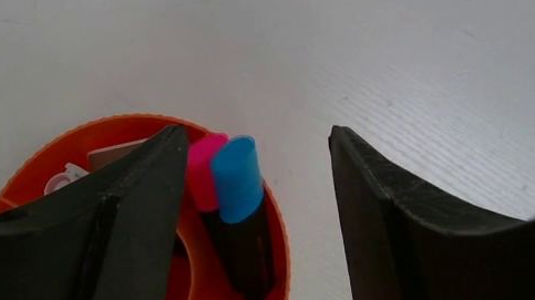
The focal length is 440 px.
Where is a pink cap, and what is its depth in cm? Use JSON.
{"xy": [202, 152], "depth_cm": 19.2}
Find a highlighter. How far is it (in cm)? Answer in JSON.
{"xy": [236, 169], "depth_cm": 18.9}
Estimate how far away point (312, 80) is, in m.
0.32
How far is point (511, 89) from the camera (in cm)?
33.2
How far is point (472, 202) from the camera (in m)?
0.31
